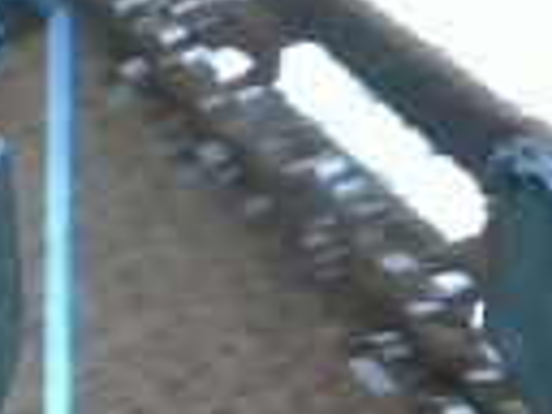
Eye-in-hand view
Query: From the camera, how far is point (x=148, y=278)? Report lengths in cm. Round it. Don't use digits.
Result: thirty-one centimetres
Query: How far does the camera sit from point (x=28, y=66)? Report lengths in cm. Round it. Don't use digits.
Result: thirty-seven centimetres
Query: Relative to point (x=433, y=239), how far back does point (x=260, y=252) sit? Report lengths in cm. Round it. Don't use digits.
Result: six centimetres
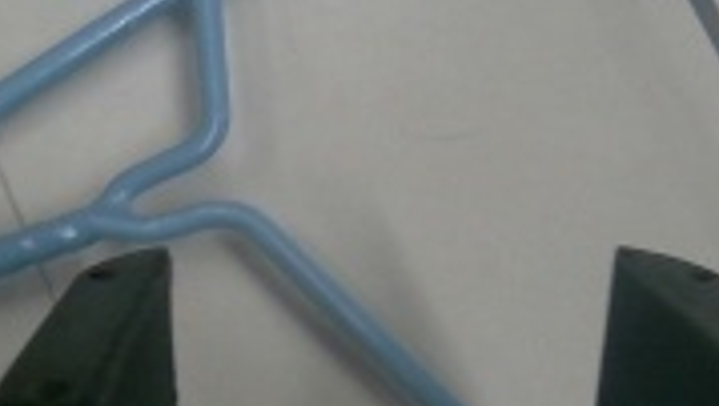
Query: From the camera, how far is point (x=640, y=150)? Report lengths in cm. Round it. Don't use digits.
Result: sixteen centimetres
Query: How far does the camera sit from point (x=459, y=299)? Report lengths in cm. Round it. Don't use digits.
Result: fourteen centimetres
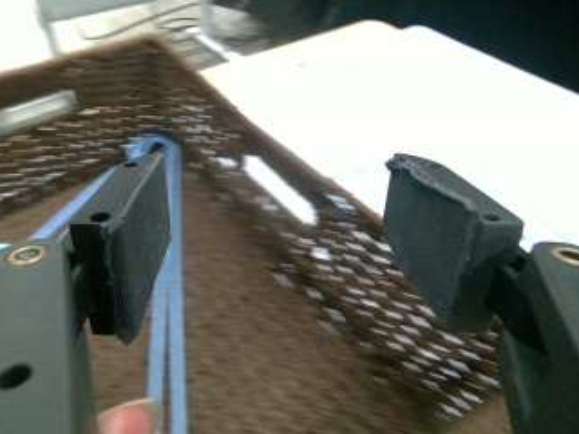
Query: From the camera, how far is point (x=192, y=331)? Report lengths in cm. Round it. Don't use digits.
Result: twenty-eight centimetres
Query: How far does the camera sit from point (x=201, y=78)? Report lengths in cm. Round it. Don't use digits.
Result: thirty-one centimetres
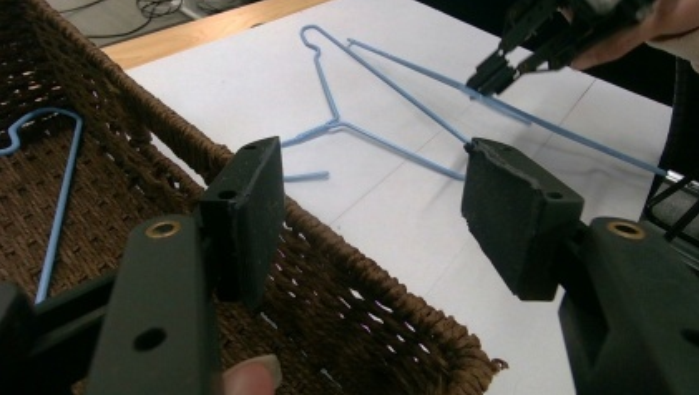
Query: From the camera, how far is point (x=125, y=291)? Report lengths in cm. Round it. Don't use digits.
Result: six centimetres
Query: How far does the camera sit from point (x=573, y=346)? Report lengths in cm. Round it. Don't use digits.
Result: seven centimetres
